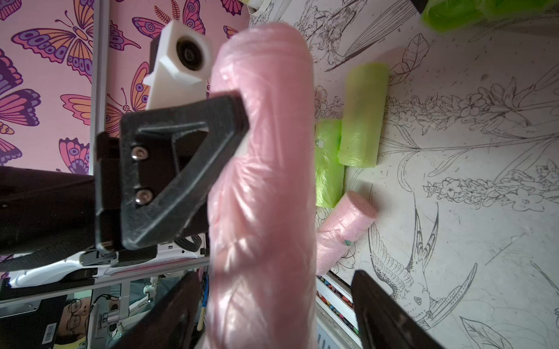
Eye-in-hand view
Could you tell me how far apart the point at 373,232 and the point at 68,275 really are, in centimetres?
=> 50
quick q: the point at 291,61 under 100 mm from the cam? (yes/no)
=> Yes.
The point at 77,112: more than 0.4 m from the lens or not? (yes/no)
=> Yes.
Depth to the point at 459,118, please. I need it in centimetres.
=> 22
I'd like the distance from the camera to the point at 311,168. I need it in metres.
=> 0.08
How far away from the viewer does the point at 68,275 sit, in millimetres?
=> 328
